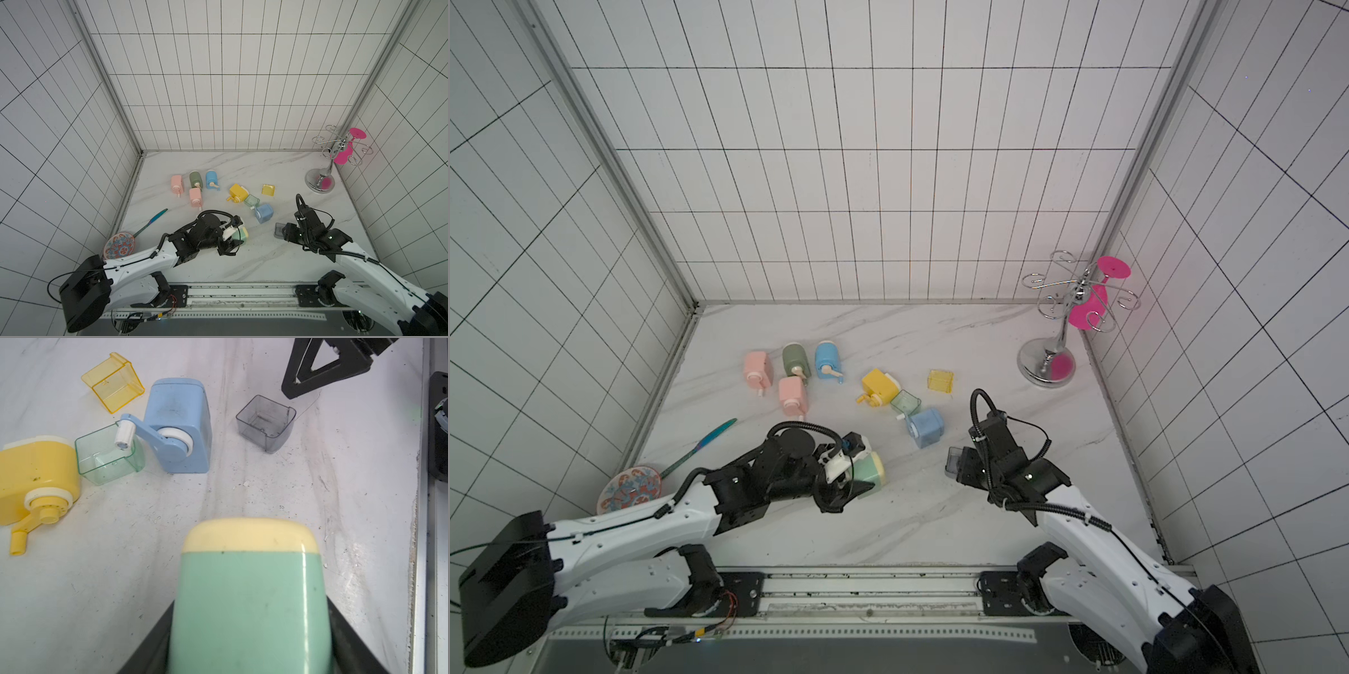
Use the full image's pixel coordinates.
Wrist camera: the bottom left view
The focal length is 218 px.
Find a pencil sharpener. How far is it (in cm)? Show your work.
Location: (252, 595)
Edges: (177, 596), (325, 596)
Size in the image = 325 - 177 = 148 px
Physical size ≈ 4.8 cm
Depth = focal length * physical size / size in the image = 218 * 4.8 / 148 = 7.1 cm
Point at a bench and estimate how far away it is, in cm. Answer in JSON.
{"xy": [274, 494], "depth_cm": 24.3}
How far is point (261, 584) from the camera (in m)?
0.066
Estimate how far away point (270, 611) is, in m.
0.063
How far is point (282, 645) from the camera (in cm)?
6.0
